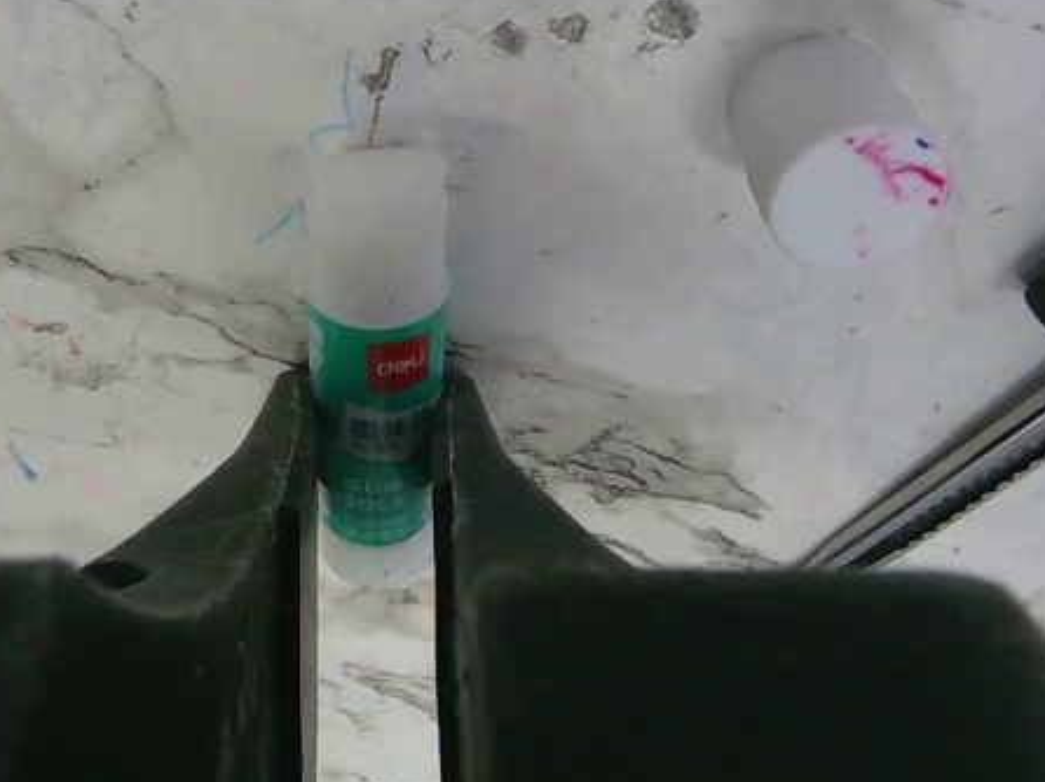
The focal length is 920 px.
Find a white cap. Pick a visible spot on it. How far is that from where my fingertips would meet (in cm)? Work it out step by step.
Where the fingertips would meet: at (392, 394), depth ≈ 14.9 cm
White cap: at (851, 179), depth ≈ 9.9 cm
Ahead = object depth - fingertip depth = 9.9 - 14.9 = -5.0 cm
Right of the fingertips ≈ 5.2 cm
Down from the fingertips ≈ -3.0 cm
Total distance = √(ahead² + right² + down²) = √((-5.0)² + 5.2² + (-3.0)²) = 7.8 cm
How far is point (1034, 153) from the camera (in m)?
0.120
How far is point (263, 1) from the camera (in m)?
0.110
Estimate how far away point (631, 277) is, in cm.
13.5
